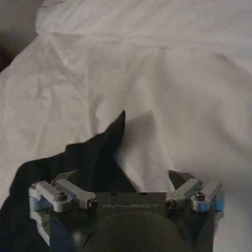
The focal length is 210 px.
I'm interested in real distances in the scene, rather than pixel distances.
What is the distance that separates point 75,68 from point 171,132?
0.432m

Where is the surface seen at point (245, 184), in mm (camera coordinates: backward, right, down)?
(-193, 109, 54)

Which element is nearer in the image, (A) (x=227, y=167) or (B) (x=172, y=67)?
(A) (x=227, y=167)

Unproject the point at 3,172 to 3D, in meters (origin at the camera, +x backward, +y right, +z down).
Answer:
(-0.502, -0.314, 0.120)

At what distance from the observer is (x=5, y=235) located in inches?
12.87

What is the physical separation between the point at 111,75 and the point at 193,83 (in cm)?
20.3

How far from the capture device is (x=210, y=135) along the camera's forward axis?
23.3 centimetres

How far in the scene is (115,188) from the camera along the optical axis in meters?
0.271

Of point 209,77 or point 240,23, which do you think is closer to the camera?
point 240,23

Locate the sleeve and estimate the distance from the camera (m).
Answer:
[97,152], 0.312 m

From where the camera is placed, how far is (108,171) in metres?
0.291

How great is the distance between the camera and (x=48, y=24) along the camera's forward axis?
0.942 m

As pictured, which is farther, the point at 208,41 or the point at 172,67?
the point at 172,67

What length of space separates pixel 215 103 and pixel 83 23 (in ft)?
1.602

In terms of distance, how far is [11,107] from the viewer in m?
0.693

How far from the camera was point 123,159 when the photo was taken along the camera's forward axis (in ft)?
0.949

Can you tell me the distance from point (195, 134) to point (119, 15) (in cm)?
32.0

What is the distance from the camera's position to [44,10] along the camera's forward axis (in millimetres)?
1203
